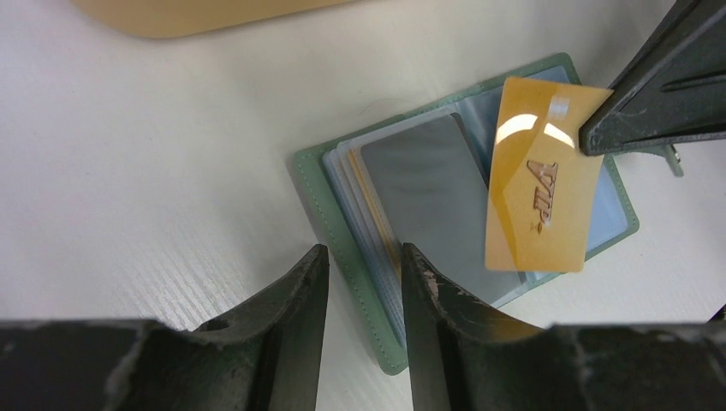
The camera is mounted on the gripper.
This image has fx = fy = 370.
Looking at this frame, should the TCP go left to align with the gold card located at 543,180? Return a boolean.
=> False
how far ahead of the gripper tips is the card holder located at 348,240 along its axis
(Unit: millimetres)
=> About 9mm along the axis.
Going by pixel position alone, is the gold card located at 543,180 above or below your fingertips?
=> In the shot, the gold card located at 543,180 is above the fingertips.
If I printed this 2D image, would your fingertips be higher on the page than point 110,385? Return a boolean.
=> True.
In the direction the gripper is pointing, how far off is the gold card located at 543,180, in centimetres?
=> I'd say 3.4cm.
